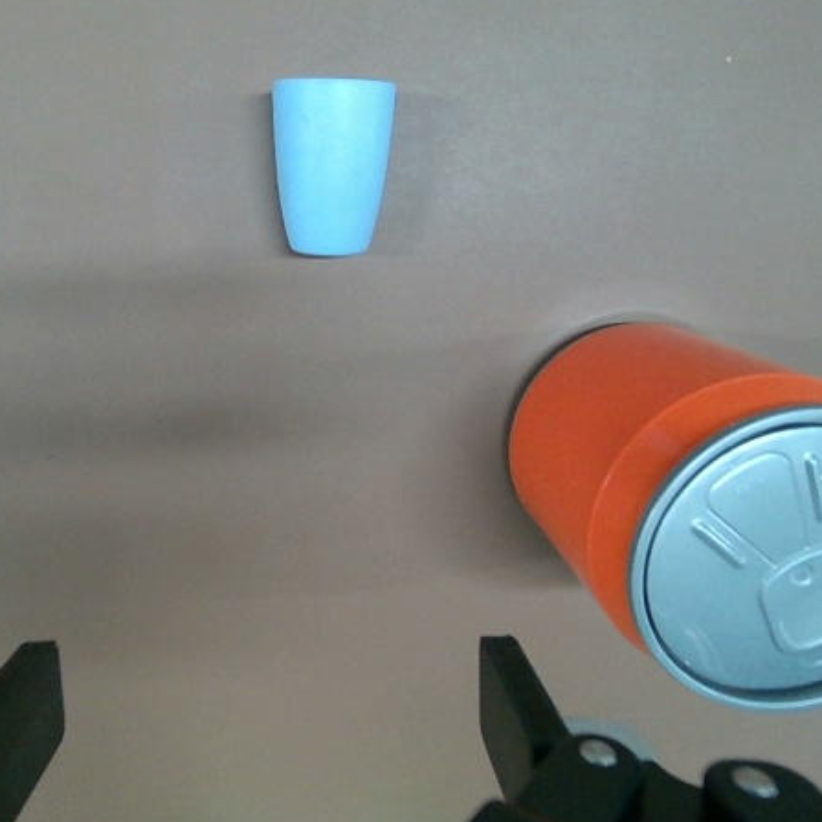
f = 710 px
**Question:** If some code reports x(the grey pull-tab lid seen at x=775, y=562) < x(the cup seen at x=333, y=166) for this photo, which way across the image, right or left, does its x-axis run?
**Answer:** left

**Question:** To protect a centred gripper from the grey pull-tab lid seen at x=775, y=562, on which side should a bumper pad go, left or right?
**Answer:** right

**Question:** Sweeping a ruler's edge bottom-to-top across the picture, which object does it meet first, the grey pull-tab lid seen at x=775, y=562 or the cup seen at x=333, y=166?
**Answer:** the grey pull-tab lid

